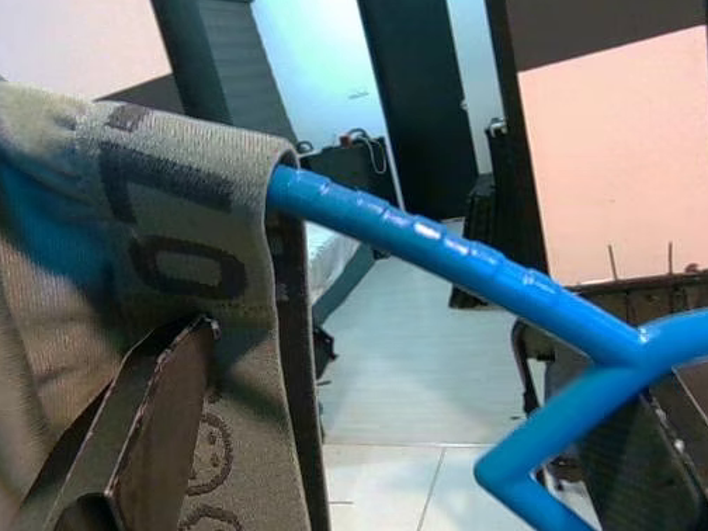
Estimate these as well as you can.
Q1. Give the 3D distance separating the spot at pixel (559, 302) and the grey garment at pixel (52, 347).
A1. around 3.3 in

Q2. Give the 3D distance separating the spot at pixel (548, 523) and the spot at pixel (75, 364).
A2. around 3.4 in

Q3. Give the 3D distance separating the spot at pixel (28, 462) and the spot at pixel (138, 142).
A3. around 2.2 in

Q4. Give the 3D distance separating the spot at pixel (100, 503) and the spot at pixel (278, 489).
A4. around 2.1 in

